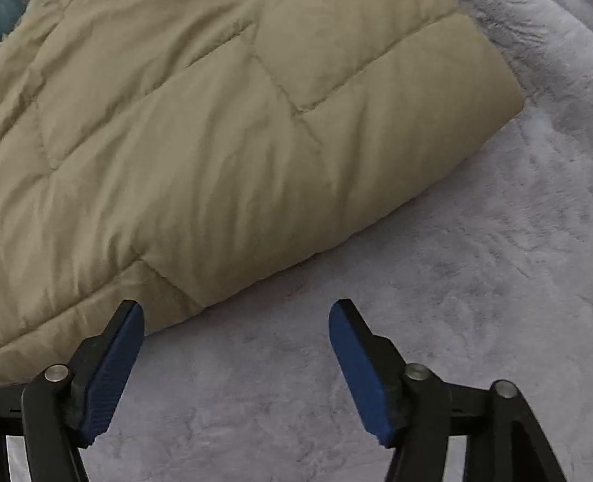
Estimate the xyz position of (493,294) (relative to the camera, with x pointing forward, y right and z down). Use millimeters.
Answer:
(142, 97, 27)

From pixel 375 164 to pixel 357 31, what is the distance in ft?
0.20

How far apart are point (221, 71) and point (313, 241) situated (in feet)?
0.28

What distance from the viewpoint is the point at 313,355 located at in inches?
6.41

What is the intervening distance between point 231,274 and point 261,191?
0.135 feet

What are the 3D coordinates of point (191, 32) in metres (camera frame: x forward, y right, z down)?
(0.135, -0.048, -0.102)

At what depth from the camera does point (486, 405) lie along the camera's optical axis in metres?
0.07

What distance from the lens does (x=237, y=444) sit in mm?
167

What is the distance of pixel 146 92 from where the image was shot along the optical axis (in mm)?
134

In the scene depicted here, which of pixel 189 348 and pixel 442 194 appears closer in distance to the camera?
pixel 442 194

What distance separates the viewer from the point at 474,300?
0.476ft

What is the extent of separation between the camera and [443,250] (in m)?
0.15

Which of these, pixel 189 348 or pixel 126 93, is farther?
pixel 189 348

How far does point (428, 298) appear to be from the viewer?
0.15 meters

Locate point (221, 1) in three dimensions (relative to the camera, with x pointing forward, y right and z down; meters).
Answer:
(0.140, -0.034, -0.125)

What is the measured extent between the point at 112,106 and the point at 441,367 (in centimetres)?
20.4

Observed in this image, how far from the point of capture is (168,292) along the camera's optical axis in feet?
0.47

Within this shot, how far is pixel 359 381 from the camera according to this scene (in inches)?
3.46

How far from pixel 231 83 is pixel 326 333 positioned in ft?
0.41

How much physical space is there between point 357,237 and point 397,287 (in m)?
0.03
